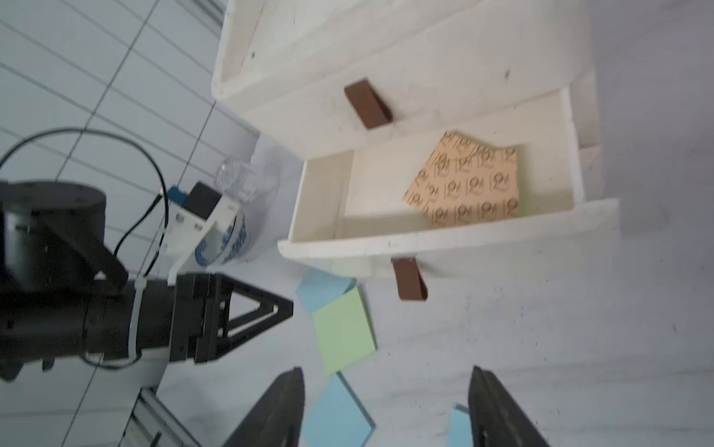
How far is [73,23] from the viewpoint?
572mm

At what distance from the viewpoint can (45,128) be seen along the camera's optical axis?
0.57 m

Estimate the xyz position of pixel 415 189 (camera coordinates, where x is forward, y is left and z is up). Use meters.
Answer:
(0.304, -0.057, 0.031)

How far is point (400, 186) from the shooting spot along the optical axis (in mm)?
322

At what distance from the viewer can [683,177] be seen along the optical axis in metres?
0.25

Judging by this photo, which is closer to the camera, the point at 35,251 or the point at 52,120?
the point at 35,251

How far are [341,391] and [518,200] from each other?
0.29m

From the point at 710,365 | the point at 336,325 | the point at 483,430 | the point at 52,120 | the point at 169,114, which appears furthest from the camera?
the point at 169,114

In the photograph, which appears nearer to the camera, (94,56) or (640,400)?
(640,400)

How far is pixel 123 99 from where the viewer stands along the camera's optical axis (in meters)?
0.63

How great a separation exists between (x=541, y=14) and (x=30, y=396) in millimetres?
855

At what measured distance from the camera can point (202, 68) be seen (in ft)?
2.37

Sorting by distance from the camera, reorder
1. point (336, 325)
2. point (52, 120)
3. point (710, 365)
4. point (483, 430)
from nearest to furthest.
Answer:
point (483, 430) → point (710, 365) → point (336, 325) → point (52, 120)

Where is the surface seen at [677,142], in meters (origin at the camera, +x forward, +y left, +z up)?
(0.260, -0.289, 0.068)

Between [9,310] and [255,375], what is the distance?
1.040 feet

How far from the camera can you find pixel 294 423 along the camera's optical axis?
9.3 cm

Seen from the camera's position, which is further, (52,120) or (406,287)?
(52,120)

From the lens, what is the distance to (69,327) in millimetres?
247

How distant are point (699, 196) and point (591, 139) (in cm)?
10.8

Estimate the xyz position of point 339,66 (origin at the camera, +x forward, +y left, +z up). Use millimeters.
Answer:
(204, 11, 95)

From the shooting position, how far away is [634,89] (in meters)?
0.30

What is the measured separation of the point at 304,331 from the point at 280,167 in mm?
330

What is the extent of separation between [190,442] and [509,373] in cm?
49.7
